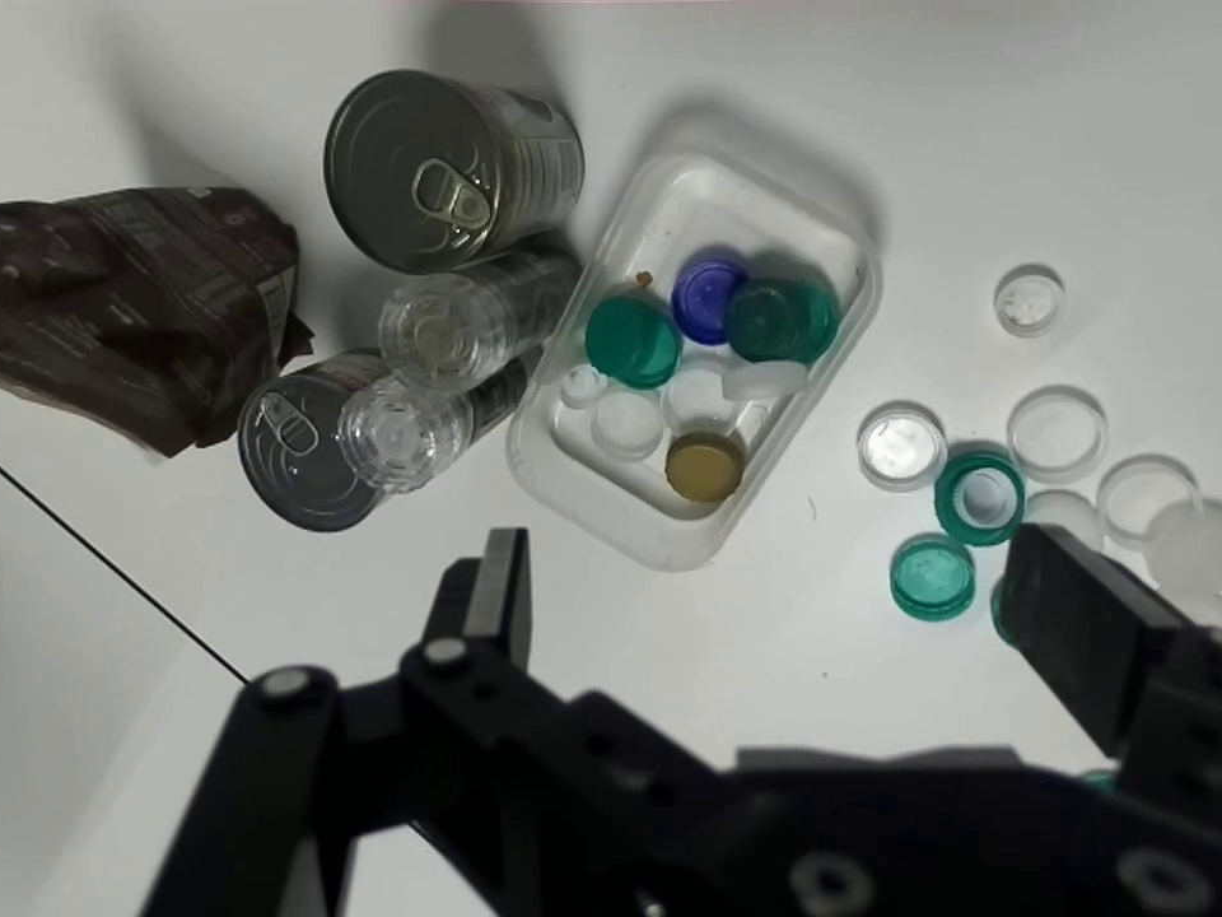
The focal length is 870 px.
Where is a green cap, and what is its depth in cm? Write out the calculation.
Pixel: (932, 568)
Opposite edges: (932, 535), (932, 620)
Apparent span = 620 − 535 = 85 px
Actual span ≈ 4.4 cm
Distance = focal length × actual span / apparent span = 870 × 4.4 / 85 = 45.0 cm
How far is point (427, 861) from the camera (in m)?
0.60
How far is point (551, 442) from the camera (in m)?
0.47
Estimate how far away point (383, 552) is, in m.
0.53
